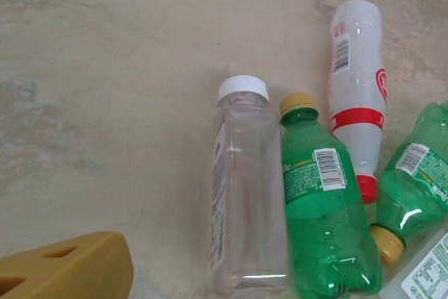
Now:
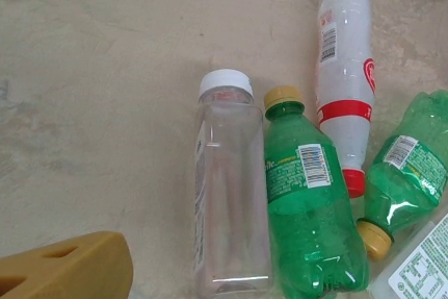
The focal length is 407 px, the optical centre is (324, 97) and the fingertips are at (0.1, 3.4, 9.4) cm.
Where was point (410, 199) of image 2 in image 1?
[421, 206]
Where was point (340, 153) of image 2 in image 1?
[353, 159]
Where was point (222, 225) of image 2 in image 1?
[240, 226]
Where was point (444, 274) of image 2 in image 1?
out of view
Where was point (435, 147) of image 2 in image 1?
[446, 155]
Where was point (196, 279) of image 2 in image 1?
[214, 278]
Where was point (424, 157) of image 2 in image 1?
[436, 165]
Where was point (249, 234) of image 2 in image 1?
[265, 236]
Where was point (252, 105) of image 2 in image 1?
[269, 110]
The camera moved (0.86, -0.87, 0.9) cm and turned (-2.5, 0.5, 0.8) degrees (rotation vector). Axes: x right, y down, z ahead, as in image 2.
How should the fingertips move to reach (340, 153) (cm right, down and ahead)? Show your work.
Match in image 1: (353, 159)
Lens distortion: small
Without the rotation = (353, 159) rotated by (2.5, -0.5, -0.8) degrees = (350, 141)
Shift in y = 141 - 153 = -12 px
Pixels from centre = 141 - 97 = 44 px
Depth = (focal length * move down - pixels from centre * move ahead) / shift = (407 * (-0.87) - 44 * 0.9) / (-12) = (-354.09 - 39.6) / (-12) = -393.69 / (-12) = 32.8 cm
Right of the camera = (x - centre x) * depth / focal length = (340 - 324) * 32.8 / 407 = 1.3 cm
Down from the camera = (y - centre y) * depth / focal length = (153 - 97) * 32.8 / 407 = 4.5 cm
Offset = (right, down, depth) - fingertips = (1.3, 4.5, 32.8) - (0.1, 3.4, 9.4) = (1.2, 1.1, 23.4) cm
Between the fingers? no
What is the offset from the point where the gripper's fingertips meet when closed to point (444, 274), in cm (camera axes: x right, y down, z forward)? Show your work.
Match in image 1: out of view, so can't triangulate
Estimated depth ~ 29.3 cm
Right of the camera ~ 8.7 cm
Down from the camera ~ 12.9 cm
Offset = (right, down, depth) - fingertips = (8.7, 12.9, 29.3) - (0.1, 3.4, 9.4) = (8.6, 9.5, 19.9) cm
Between the fingers? no
